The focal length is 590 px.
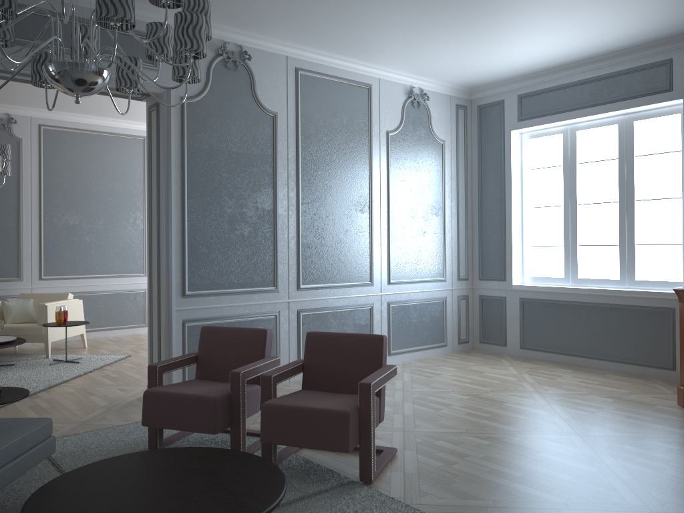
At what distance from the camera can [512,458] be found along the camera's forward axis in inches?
119

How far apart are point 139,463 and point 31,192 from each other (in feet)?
18.4

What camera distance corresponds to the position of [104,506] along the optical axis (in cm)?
194

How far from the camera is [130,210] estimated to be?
766cm

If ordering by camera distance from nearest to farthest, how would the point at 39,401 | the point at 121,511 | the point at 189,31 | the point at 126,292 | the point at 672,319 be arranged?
1. the point at 121,511
2. the point at 189,31
3. the point at 39,401
4. the point at 672,319
5. the point at 126,292

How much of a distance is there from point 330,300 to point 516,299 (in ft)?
6.58

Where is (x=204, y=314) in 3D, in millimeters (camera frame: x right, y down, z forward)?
(-1012, 505, 4347)

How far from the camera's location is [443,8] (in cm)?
411

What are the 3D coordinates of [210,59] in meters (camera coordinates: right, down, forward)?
(-0.98, -1.38, 4.40)

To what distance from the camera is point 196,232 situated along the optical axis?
14.1 ft

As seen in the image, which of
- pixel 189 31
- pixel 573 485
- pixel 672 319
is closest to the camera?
pixel 189 31

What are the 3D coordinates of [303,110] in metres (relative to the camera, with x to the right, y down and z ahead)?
(-0.32, -1.13, 4.93)

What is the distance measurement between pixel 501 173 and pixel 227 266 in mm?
3075

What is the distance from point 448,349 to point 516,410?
7.02 feet

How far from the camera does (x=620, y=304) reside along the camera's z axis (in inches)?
201

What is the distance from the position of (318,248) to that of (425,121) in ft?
6.03

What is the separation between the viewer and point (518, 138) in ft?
19.7

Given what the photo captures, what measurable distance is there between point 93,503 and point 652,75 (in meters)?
5.01

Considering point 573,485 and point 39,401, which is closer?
point 573,485

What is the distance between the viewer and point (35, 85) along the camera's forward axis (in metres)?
2.55

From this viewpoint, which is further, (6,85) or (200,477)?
(6,85)

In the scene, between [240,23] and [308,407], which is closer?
[308,407]

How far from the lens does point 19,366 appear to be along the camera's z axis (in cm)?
551
